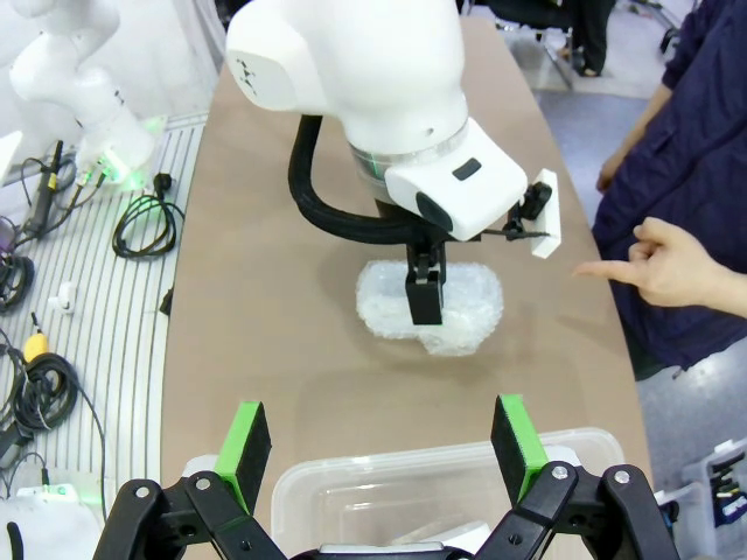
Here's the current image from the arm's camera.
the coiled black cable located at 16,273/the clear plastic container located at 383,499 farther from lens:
The coiled black cable
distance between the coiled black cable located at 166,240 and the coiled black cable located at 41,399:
39.4 cm
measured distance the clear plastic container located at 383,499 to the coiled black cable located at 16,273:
91.9 cm
